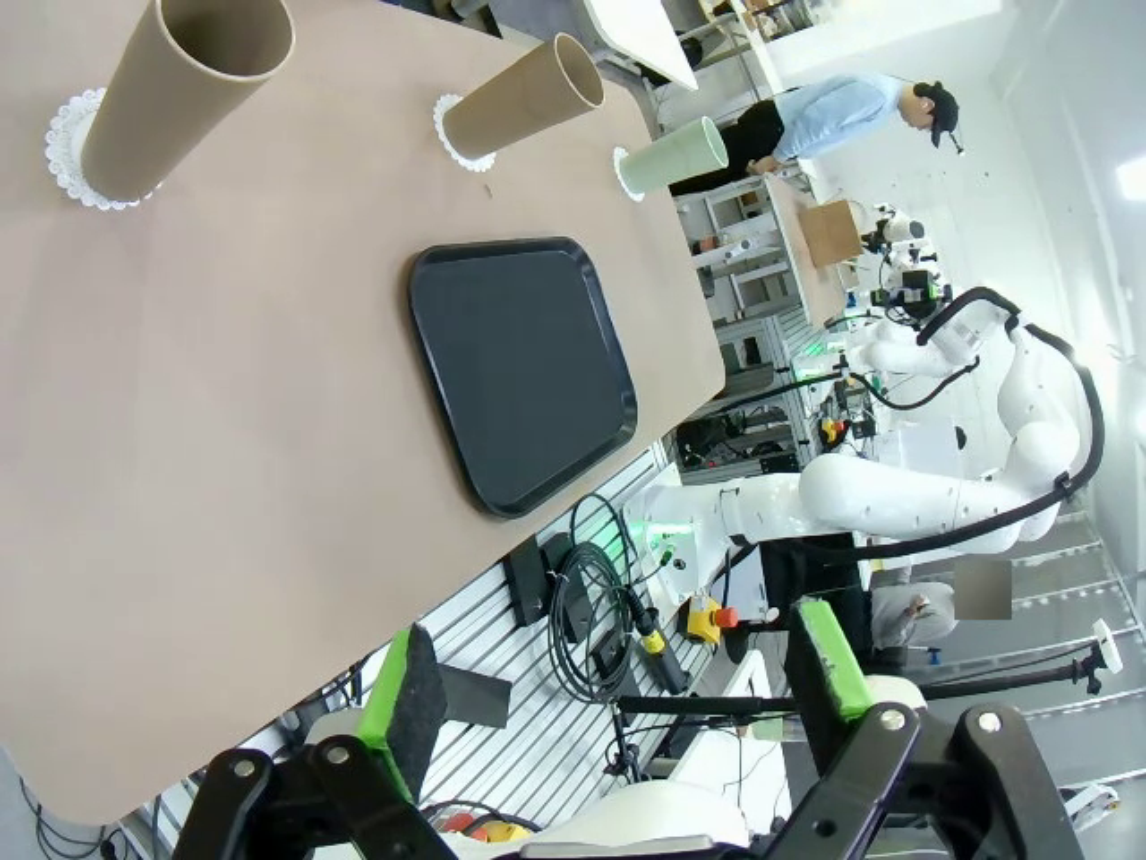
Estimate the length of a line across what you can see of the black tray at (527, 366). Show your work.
Real span ≈ 26.4 cm
Edge pixels: (487, 245), (565, 483)
Apparent span = √((565 - 487)² + (483 - 245)²) = 250 px
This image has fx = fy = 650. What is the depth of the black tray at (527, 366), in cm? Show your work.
Distance = focal length · real span / apparent span = 650 · 26.4 / 250 = 68.6 cm
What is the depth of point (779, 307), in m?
2.50
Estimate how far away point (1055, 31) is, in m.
2.42
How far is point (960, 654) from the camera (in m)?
3.59
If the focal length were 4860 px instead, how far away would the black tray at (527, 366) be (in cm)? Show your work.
Distance = focal length · real span / apparent span = 4860 · 26.4 / 250 = 513.2 cm
